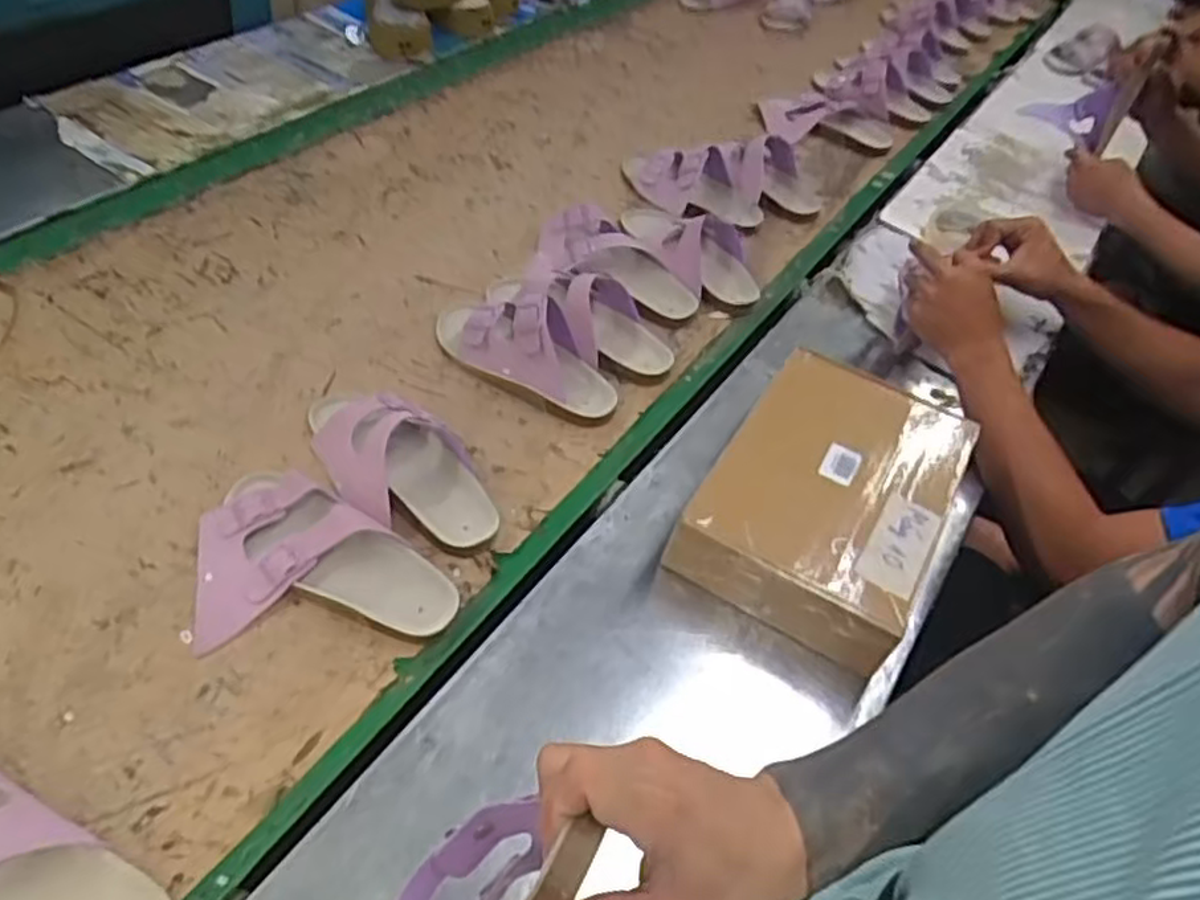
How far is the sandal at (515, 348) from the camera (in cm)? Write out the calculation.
Opposite edges: (438, 316), (618, 397)
Physical size: about 22.6 cm
Apparent size = sqrt((618 - 438)^2 + (397 - 316)^2) = 197 px
Focal length: about 830 px
Distance from the camera = focal length * physical size / apparent size = 830 * 22.6 / 197 = 95.2 cm
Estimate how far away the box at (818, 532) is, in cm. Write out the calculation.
Opposite edges: (890, 384), (767, 626)
Physical size: about 26.4 cm
Apparent size = sqrt((890 - 767)^2 + (626 - 384)^2) = 271 px
Distance from the camera = focal length * physical size / apparent size = 830 * 26.4 / 271 = 80.9 cm
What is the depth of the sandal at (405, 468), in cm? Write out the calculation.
Opposite edges: (308, 417), (499, 519)
Physical size: about 20.8 cm
Apparent size = sqrt((499 - 308)^2 + (519 - 417)^2) = 217 px
Distance from the camera = focal length * physical size / apparent size = 830 * 20.8 / 217 = 79.6 cm
